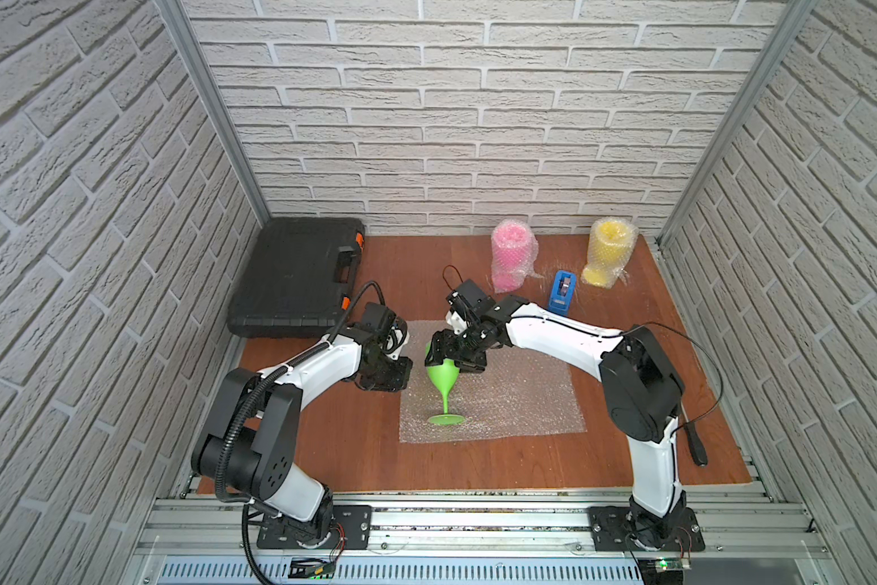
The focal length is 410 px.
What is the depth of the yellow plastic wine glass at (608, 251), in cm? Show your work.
Edge pixels: (587, 247), (628, 255)
Actual span ~ 9.7 cm
Span in the image = sqrt((628 - 587)**2 + (255 - 247)**2) = 42 px
Depth = focal length * actual span / span in the image = 410 * 9.7 / 42 = 94.7 cm
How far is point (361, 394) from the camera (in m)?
0.92
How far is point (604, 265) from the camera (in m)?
1.04
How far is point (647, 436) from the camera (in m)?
0.52
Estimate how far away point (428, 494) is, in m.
0.82
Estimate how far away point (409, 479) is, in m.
0.81
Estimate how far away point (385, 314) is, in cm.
77.1
